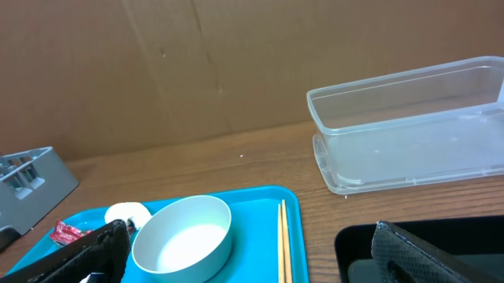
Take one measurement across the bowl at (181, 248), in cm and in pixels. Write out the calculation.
Actual size ≈ 11.7 cm
Opposite edges: (135, 239), (231, 239)
Size in the image = 231 - 135 = 96 px
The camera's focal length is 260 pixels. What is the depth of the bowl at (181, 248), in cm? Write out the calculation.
Depth = focal length · actual size / size in the image = 260 · 11.7 / 96 = 31.7 cm
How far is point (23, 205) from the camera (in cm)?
47.1
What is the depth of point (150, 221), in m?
0.333
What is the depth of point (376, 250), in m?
0.093
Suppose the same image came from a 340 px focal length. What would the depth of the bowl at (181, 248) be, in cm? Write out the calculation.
Depth = focal length · actual size / size in the image = 340 · 11.7 / 96 = 41.4 cm
